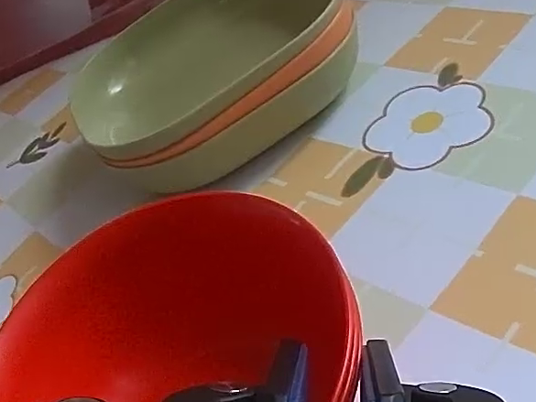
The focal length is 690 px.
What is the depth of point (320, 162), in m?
0.31
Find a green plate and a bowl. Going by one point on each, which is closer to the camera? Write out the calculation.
Green plate: at (280, 115), depth ≈ 30.8 cm
Bowl: at (183, 293), depth ≈ 19.5 cm
Comparison: 19.5 < 30.8
Answer: bowl
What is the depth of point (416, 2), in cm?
38.3
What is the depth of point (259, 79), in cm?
29.0
